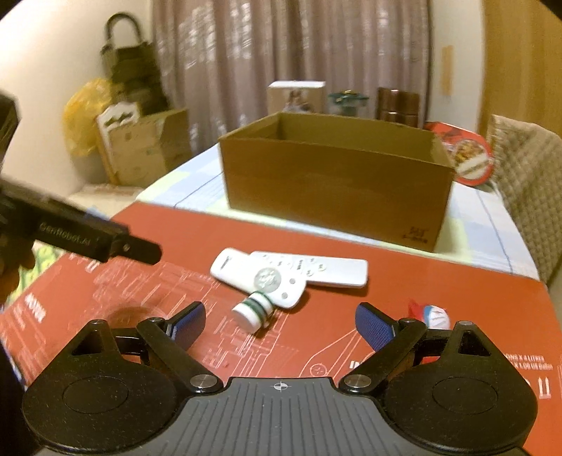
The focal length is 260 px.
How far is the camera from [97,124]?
1092 millimetres

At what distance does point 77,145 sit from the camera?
3.741 ft

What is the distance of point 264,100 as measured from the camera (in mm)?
1510

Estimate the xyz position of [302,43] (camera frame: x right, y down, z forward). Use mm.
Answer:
(129, -1135, 1179)

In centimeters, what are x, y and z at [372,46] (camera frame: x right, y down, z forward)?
(49.9, -106.9, 106.7)

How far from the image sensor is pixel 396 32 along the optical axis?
0.974 meters

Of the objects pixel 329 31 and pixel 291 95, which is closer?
pixel 291 95

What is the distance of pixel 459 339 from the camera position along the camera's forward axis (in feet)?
0.216

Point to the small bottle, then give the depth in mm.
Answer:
(254,311), 240 mm

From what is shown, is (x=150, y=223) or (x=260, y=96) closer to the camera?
(x=150, y=223)

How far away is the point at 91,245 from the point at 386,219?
1.077 ft

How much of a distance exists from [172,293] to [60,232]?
0.195 metres

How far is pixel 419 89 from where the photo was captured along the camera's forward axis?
3.670ft

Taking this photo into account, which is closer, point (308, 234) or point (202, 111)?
point (308, 234)

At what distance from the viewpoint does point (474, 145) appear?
45.7 cm

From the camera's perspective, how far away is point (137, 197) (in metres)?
0.517

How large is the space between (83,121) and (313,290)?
63.06 inches

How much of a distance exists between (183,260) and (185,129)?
1142mm
